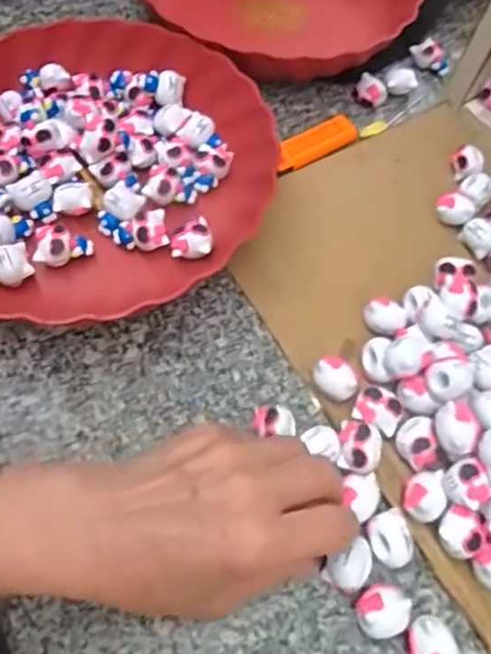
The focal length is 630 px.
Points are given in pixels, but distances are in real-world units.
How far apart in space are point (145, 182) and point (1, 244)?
0.10 m

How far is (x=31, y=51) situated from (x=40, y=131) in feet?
0.26

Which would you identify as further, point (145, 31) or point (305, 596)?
point (145, 31)

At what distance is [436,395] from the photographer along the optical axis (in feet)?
1.16

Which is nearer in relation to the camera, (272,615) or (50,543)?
(50,543)

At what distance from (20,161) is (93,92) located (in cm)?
7.4

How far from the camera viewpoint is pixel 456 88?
475 mm

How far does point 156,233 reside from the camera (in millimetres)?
403

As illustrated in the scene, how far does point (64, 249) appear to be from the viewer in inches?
15.56

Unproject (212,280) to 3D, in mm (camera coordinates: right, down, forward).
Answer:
(-22, -32, 414)

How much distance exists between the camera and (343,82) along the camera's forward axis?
1.642 feet

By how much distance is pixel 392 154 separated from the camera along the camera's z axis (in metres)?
0.46

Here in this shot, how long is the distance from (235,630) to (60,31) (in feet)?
1.32

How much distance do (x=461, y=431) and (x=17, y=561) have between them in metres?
0.22

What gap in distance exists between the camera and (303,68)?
0.46 metres

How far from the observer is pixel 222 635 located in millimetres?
337

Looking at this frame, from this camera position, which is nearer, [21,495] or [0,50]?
[21,495]

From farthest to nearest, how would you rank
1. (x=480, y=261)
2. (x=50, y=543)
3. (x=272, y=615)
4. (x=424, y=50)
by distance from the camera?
(x=424, y=50), (x=480, y=261), (x=272, y=615), (x=50, y=543)

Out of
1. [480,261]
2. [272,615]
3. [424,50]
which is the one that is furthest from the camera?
[424,50]

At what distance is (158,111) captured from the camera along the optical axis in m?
0.45

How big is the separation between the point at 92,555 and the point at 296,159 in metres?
0.29

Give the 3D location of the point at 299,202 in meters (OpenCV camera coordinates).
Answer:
(0.041, -0.094, 0.460)

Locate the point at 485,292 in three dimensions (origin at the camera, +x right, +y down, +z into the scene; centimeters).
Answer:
(15.3, -2.3, 40.1)
